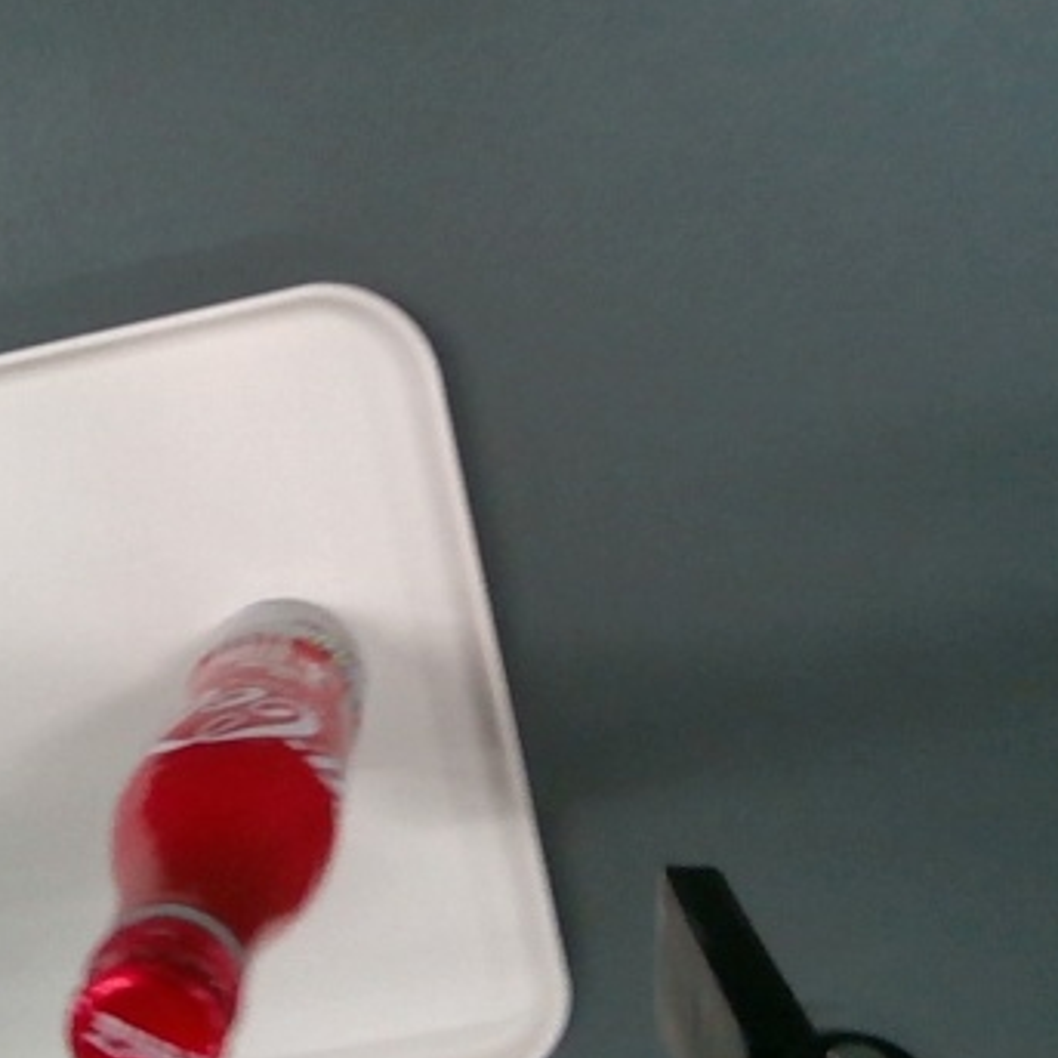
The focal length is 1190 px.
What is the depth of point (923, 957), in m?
0.389
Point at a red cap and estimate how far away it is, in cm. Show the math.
Position in the image: (155, 1004)
Opposite edges: (82, 987), (225, 1035)
Apparent span = sqrt((225 - 82)^2 + (1035 - 987)^2) = 151 px
True span ≈ 2.6 cm
Depth = focal length * true span / apparent span = 1190 * 2.6 / 151 = 20.5 cm
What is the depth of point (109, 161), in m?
0.356
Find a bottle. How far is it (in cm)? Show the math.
Position in the image: (223, 828)
Opposite edges: (121, 802), (308, 903)
Apparent span = sqrt((308 - 121)^2 + (903 - 802)^2) = 213 px
True span ≈ 4.6 cm
Depth = focal length * true span / apparent span = 1190 * 4.6 / 213 = 25.7 cm
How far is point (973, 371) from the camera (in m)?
0.360
